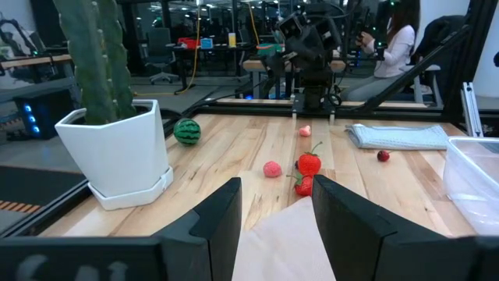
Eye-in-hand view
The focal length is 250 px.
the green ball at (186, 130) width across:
6.3 centimetres
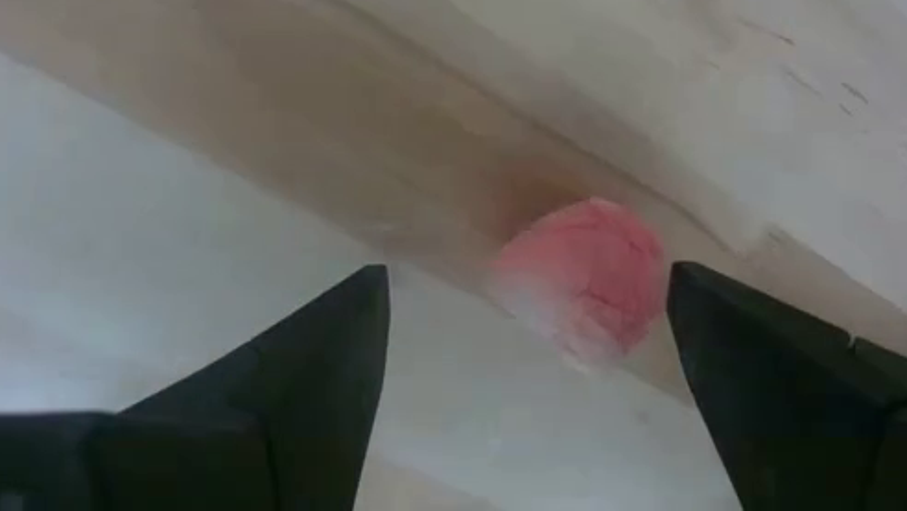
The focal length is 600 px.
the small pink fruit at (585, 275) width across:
2.8 centimetres
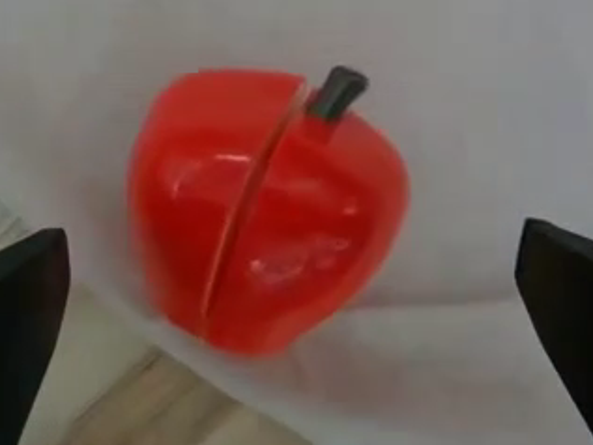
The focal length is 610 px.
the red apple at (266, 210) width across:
5.7 centimetres
